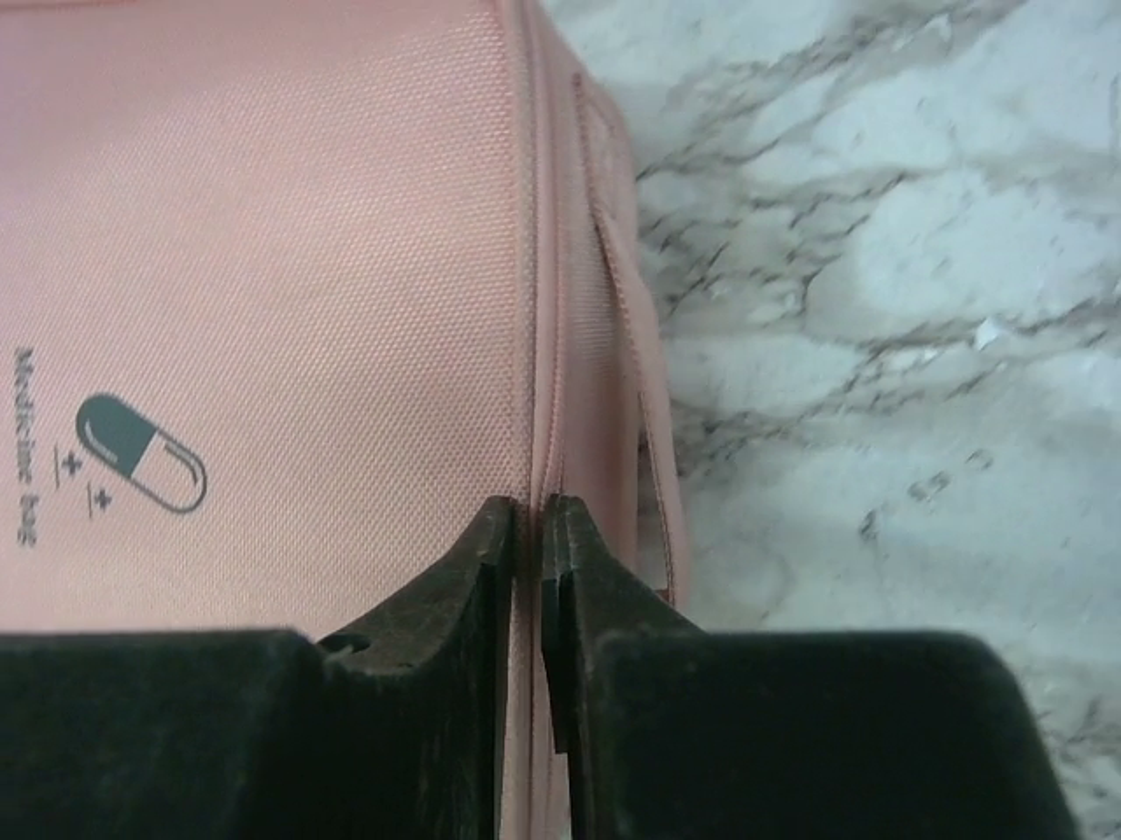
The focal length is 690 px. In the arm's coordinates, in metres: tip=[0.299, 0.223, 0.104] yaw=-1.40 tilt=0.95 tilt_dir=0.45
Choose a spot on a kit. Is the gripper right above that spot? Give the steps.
Kit: at (296, 261)
Spot straight below the gripper: (628, 482)
Offset right in the picture ≈ -0.053 m
Offset up in the picture ≈ 0.056 m
Picture right, in the arm's axes = (cos(yaw), sin(yaw)) = (cos(-1.40), sin(-1.40)) = (0.170, -0.985)
Picture up, in the arm's axes = (-sin(yaw), cos(yaw)) = (0.985, 0.170)
Move = offset right * picture right + offset up * picture up = -0.053 * (0.170, -0.985) + 0.056 * (0.985, 0.170) = (0.046, 0.062) m
New position = tip + move = (0.299, 0.223) + (0.046, 0.062) = (0.345, 0.285) m
Distance to move = sqrt(0.046^2 + 0.062^2) = 0.077 m
Lined up (within 0.02 m)? 0.077 >= 0.02, so no
